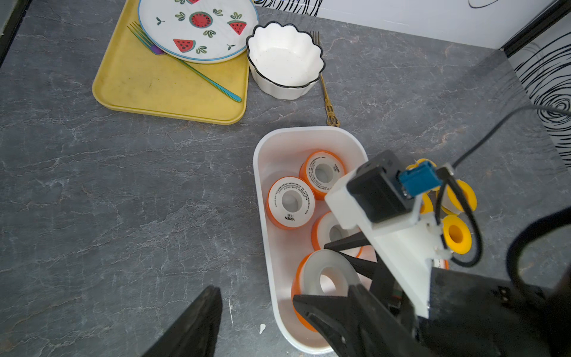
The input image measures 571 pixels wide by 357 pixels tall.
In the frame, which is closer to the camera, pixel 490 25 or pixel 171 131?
pixel 171 131

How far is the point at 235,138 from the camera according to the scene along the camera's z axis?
32.8cm

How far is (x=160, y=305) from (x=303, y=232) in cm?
19.8

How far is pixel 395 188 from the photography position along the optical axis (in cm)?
11.9

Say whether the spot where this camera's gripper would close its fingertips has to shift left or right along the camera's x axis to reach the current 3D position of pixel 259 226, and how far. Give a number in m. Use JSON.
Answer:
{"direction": "left", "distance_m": 0.035}

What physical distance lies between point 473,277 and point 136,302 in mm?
326

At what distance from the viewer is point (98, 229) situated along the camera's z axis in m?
0.25

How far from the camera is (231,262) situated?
26.9 centimetres

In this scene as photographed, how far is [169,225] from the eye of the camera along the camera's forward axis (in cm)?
26.9

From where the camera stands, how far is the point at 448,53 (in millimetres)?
530

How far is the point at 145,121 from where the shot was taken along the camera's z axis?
30.7 centimetres

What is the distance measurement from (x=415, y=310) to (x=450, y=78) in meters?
0.59

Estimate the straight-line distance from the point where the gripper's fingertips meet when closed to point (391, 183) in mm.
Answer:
84

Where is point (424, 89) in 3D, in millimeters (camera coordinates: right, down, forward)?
(329, -198, 465)

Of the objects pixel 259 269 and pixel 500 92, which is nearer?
pixel 259 269

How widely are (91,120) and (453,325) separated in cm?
45.1

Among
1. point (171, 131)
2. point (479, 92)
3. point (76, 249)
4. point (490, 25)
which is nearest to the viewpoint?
point (76, 249)

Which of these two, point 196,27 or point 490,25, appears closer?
point 196,27

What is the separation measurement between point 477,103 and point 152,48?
28.21 inches

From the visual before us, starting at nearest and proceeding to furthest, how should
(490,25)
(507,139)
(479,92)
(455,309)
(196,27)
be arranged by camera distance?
(455,309)
(196,27)
(507,139)
(479,92)
(490,25)

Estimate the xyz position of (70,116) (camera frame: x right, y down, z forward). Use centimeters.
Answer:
(-30.7, -8.6, 28.7)

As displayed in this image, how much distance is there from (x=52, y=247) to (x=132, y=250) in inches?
3.39

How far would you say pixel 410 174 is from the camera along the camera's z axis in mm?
122

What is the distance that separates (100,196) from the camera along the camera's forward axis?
0.863 feet

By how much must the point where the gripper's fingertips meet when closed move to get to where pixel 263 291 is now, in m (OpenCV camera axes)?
(-0.027, 0.088, 0.170)

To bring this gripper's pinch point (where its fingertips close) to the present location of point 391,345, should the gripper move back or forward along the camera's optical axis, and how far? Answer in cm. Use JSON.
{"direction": "back", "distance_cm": 3.5}

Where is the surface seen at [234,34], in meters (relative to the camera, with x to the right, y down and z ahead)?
(-0.092, -0.258, 0.379)
